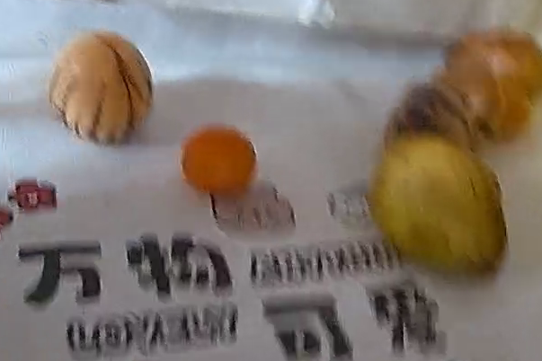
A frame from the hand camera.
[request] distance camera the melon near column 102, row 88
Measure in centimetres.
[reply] 29.9 centimetres
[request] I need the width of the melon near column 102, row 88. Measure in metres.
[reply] 0.049 metres
